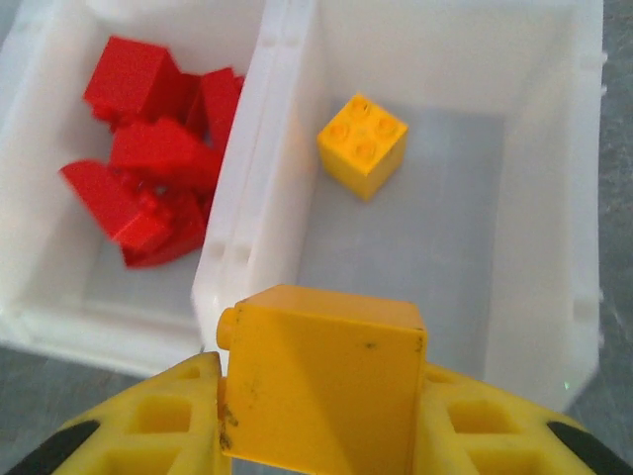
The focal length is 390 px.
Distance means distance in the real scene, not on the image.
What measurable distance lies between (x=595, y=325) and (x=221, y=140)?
0.17 m

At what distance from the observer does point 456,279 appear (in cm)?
19.8

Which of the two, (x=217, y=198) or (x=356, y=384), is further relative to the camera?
(x=217, y=198)

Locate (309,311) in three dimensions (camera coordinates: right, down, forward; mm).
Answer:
(-2, 15, 76)

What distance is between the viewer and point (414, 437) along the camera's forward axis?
63mm

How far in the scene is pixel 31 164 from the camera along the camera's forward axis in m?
0.18

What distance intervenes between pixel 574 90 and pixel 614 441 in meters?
0.16

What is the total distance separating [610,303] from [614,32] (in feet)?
0.53

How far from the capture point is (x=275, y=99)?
0.490 ft

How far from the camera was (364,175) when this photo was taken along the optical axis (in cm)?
18.1

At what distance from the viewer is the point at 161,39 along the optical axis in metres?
0.20

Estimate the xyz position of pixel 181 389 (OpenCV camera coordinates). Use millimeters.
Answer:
(-27, 30, 75)

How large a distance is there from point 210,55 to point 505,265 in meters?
0.19

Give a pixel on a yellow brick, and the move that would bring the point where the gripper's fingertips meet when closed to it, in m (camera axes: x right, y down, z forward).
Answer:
[321, 371], offset (0.000, -0.009, -0.021)

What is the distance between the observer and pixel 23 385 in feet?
0.71

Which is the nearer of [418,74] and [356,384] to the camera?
[356,384]

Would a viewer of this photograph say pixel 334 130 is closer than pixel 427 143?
Yes

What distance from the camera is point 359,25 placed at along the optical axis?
0.17 metres
